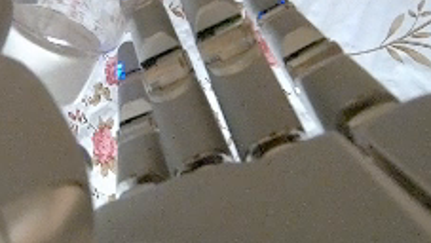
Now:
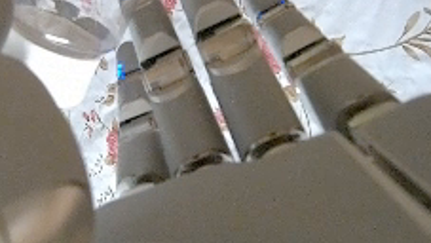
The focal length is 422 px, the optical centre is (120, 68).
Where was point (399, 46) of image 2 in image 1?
[384, 48]
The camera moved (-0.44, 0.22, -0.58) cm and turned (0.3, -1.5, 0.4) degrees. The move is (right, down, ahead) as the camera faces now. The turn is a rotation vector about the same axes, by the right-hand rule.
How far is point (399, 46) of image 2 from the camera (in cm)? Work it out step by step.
Same point in image 1: (384, 48)
Lens distortion: small
Corrected for the turn = (384, 48) rotated by (-0.3, 1.5, -0.4) degrees = (399, 48)
Parallax in y = 48 − 46 = 2 px, too small to triangulate
Depth by eye ≈ 45.4 cm
